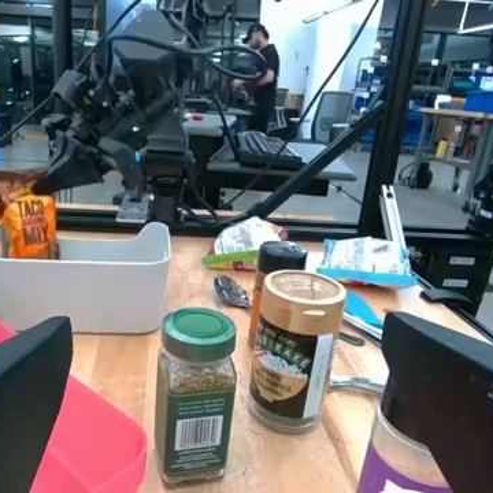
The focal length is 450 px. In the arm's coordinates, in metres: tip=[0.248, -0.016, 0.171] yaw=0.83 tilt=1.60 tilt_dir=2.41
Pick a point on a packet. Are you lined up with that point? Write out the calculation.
Packet: at (26, 223)
Where the gripper would land if it went straight down: below the picture
Error right in the picture ≈ -0.180 m
Error up in the picture ≈ 0.371 m
Picture right, in the arm's axes = (cos(yaw), sin(yaw)) = (cos(0.83), sin(0.83)) = (0.675, 0.738)
Picture up, in the arm's axes = (-sin(yaw), cos(yaw)) = (-0.738, 0.675)
Move = error right * picture right + error up * picture up = -0.180 * (0.675, 0.738) + 0.371 * (-0.738, 0.675) = (-0.395, 0.118) m
Goal = tip + move = (0.248, -0.016) + (-0.395, 0.118) = (-0.147, 0.102) m
Length of the move = sqrt((-0.395)^2 + 0.118^2) = 0.412 m
Lined up (within 0.02 m)? 0.412 >= 0.02, so no
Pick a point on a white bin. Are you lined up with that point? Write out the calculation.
White bin: at (89, 280)
Where the gripper would land if it went straight down: below the picture
Error right in the picture ≈ -0.095 m
Error up in the picture ≈ 0.293 m
Picture right, in the arm's axes = (cos(yaw), sin(yaw)) = (cos(0.83), sin(0.83)) = (0.675, 0.738)
Picture up, in the arm's axes = (-sin(yaw), cos(yaw)) = (-0.738, 0.675)
Move = error right * picture right + error up * picture up = -0.095 * (0.675, 0.738) + 0.293 * (-0.738, 0.675) = (-0.280, 0.128) m
Goal = tip + move = (0.248, -0.016) + (-0.280, 0.128) = (-0.032, 0.112) m
Length of the move = sqrt((-0.280)^2 + 0.128^2) = 0.308 m
Lined up (within 0.02 m)? 0.308 >= 0.02, so no
